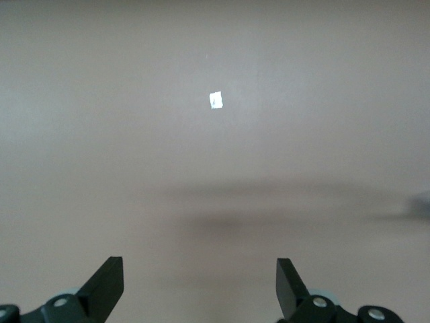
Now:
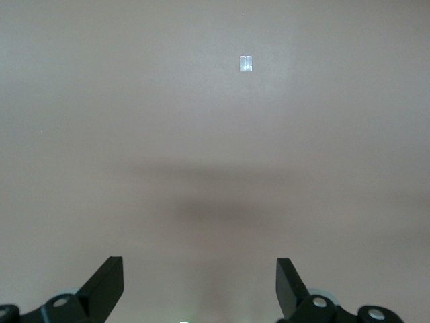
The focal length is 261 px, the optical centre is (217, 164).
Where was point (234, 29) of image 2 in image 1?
[201, 71]
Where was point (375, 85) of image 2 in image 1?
[346, 103]
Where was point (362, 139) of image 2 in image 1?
[342, 157]
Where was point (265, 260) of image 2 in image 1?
[265, 290]
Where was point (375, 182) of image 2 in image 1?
[365, 199]
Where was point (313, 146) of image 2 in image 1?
[294, 170]
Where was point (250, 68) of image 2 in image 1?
[220, 105]
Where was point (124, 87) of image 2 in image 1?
[106, 137]
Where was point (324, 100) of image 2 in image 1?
[298, 124]
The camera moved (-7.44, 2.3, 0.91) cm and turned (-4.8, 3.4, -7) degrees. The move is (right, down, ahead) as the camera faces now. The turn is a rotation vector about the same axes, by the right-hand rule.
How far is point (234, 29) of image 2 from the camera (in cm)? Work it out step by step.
Same point in image 1: (201, 71)
Lens distortion: small
With the camera's turn undone = (201, 71) rotated by (4.8, -3.4, 7) degrees = (198, 43)
Shift in x = 198 − 234 = -36 px
Pixels from centre = 198 − 217 = -19 px
Depth = (focal length × move right − pixels from centre × move ahead) / shift = (261 × (-7.44) − (-19) × 0.91) / (-36) = (-1941.84 − (-17.29)) / (-36) = -1924.55 / (-36) = 53.5 cm
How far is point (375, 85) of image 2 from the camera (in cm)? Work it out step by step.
Same point in image 1: (346, 103)
Lens distortion: small
With the camera's turn undone = (346, 103) rotated by (4.8, -3.4, 7) degrees = (337, 97)
Shift in x = 337 − 375 = -38 px
Pixels from centre = 337 − 217 = 120 px
Depth = (focal length × move right − pixels from centre × move ahead) / shift = (261 × (-7.44) − 120 × 0.91) / (-38) = (-1941.84 − 109.2) / (-38) = -2051.04 / (-38) = 54.0 cm
